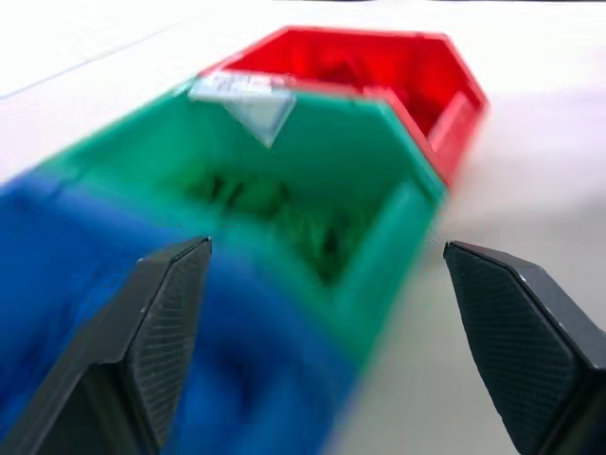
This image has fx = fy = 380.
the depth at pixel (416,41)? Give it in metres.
0.283 metres
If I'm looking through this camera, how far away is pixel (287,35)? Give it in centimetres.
31.7 centimetres
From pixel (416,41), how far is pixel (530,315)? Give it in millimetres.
273 millimetres
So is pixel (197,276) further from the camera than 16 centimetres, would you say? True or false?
False
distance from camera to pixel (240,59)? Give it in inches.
11.1 inches
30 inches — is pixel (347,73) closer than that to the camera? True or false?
True
